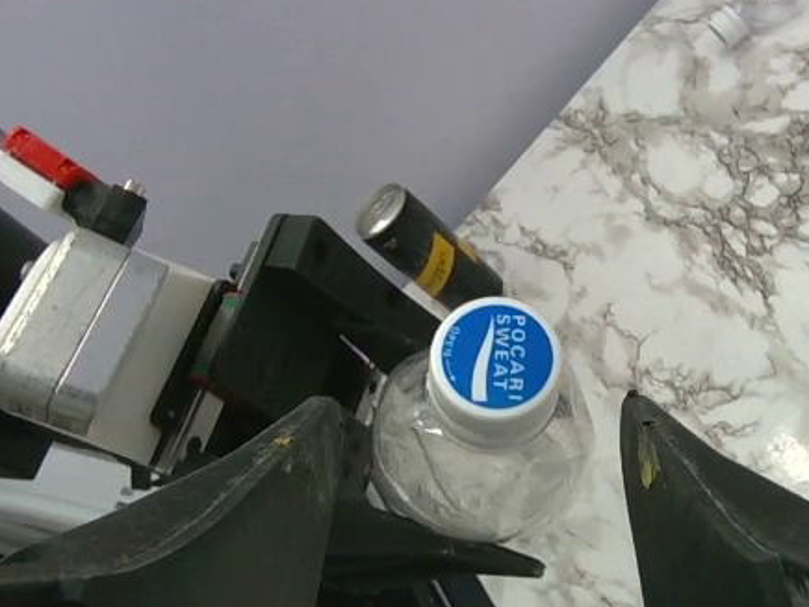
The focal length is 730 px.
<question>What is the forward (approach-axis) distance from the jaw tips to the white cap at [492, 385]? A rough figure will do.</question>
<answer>9 millimeters.</answer>
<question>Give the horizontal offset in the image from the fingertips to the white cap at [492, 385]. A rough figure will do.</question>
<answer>Right 3 millimeters.</answer>
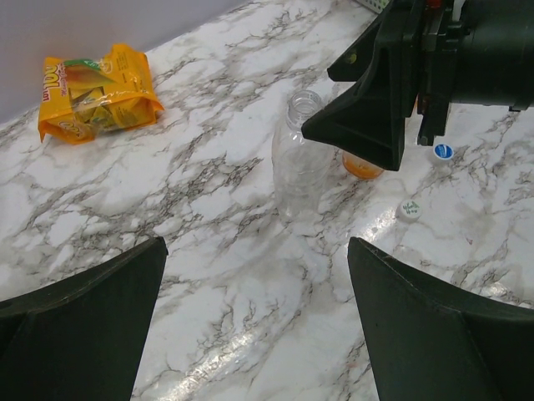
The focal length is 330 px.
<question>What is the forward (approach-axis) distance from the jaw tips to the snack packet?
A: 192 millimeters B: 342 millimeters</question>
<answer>B</answer>
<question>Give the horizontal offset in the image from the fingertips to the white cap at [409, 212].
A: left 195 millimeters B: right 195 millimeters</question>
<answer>B</answer>
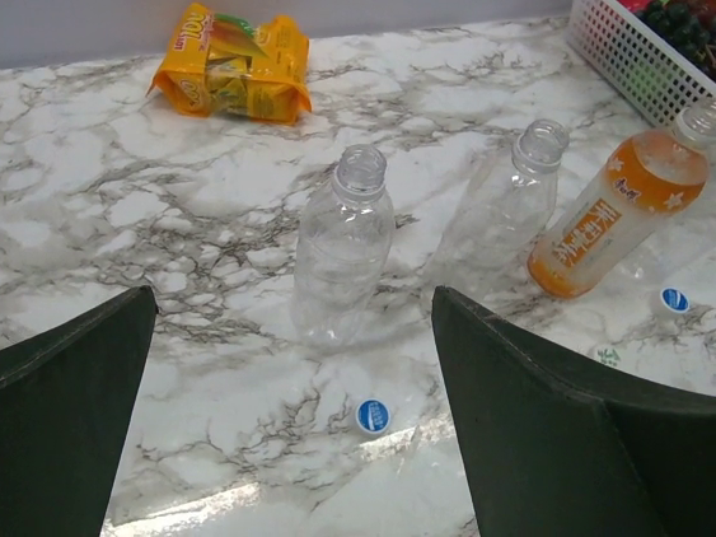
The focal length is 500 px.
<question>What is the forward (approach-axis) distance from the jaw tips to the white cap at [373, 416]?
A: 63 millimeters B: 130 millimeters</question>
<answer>A</answer>
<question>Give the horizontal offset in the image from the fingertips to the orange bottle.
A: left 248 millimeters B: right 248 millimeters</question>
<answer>B</answer>
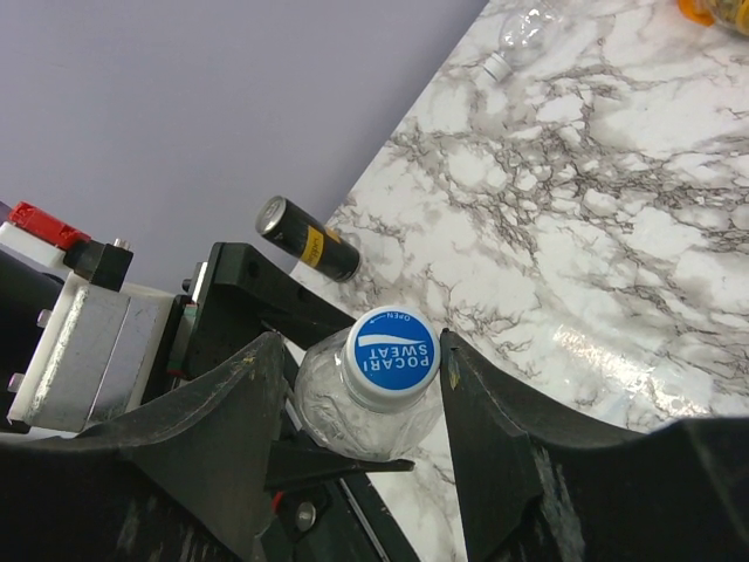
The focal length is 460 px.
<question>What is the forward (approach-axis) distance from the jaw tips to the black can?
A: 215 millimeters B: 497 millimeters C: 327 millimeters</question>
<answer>C</answer>
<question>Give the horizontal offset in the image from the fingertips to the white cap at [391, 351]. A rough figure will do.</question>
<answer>Right 10 millimeters.</answer>
